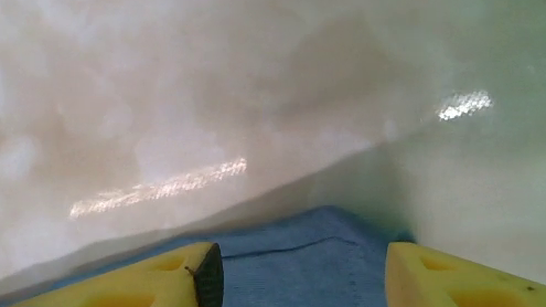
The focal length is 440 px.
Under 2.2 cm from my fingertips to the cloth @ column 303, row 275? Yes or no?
No
